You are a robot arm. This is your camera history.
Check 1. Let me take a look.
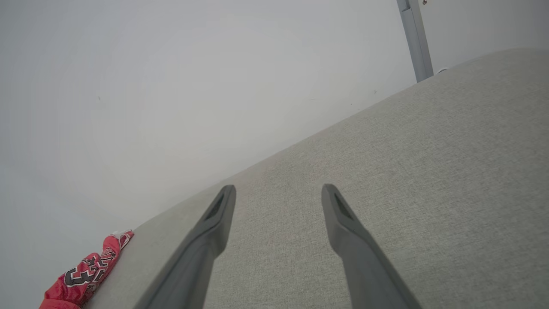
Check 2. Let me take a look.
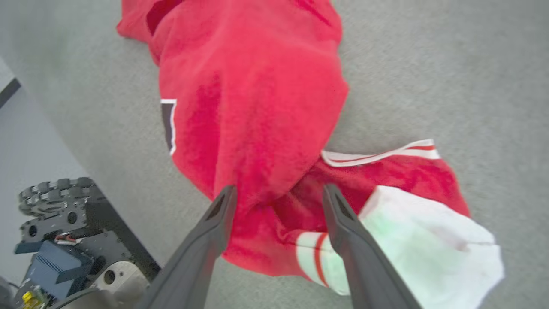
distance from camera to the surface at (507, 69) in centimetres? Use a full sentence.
The distance between the camera and the surface at (507, 69) comes out to 17.1 centimeters.
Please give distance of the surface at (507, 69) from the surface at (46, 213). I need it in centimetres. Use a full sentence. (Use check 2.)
Between the surface at (507, 69) and the surface at (46, 213), the distance is 79.1 centimeters.
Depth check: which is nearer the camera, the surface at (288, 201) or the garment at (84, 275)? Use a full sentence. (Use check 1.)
For the surface at (288, 201) versus the garment at (84, 275), closer to the camera is the surface at (288, 201).
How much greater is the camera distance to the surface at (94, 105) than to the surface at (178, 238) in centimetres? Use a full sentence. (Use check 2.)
The front-to-back separation from the surface at (178, 238) back to the surface at (94, 105) is 3.5 centimeters.
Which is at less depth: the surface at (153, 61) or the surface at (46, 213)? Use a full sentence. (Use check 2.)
Of the surface at (153, 61) and the surface at (46, 213), the shallower in depth is the surface at (153, 61).
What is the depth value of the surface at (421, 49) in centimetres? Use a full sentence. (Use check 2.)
The z-distance from the camera to the surface at (421, 49) is 17.8 centimeters.
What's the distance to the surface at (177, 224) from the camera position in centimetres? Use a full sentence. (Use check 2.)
The z-distance from the camera to the surface at (177, 224) is 18.9 centimeters.
